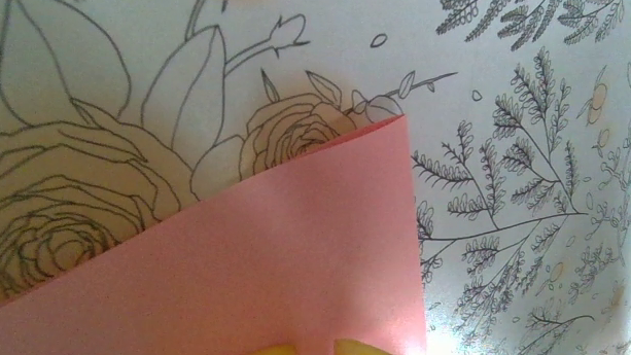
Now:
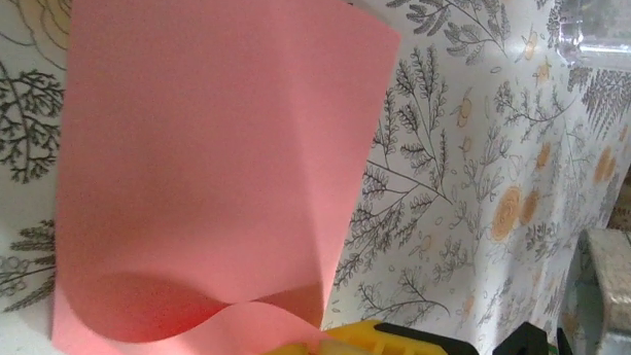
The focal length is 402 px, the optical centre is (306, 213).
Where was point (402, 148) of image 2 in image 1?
[514, 196]
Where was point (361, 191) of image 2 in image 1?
[466, 272]
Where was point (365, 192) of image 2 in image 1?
[472, 270]
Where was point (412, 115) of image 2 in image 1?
[522, 152]
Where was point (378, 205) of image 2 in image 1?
[489, 272]
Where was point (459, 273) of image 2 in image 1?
[603, 274]
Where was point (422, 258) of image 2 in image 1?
[553, 288]
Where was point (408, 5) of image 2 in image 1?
[498, 20]
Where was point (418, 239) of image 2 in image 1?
[546, 273]
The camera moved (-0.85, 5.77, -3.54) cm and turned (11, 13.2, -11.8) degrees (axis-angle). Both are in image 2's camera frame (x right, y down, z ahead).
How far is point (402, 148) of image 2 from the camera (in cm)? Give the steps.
In image 1: (514, 196)
Lens distortion: small
Corrected for the turn = (514, 196) rotated by (-11, -13.2, 11.8) degrees = (402, 303)
Parallax in y = 303 - 148 = 155 px
Pixels from centre = 303 - 213 = 90 px
Depth = (focal length · move down - pixels from centre · move ahead) / parallax = (402 · 5.77 - 90 · (-3.54)) / 155 = (2319.54 - (-318.6)) / 155 = 2638.14 / 155 = 17.0 cm
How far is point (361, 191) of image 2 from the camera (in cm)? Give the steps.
In image 1: (466, 272)
Lens distortion: small
Corrected for the turn = (466, 272) rotated by (-11, -13.2, 11.8) degrees = (349, 370)
Parallax in y = 370 - 191 = 179 px
Pixels from centre = 370 - 213 = 157 px
Depth = (focal length · move down - pixels from centre · move ahead) / parallax = (402 · 5.77 - 157 · (-3.54)) / 179 = (2319.54 - (-555.78)) / 179 = 2875.32 / 179 = 16.1 cm
